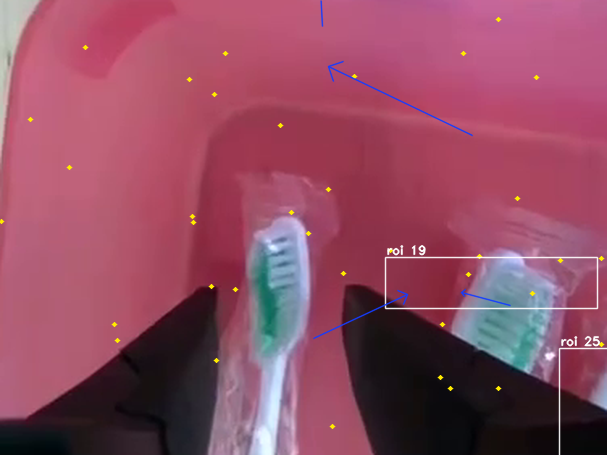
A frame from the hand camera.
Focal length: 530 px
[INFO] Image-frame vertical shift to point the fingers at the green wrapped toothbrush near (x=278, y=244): up
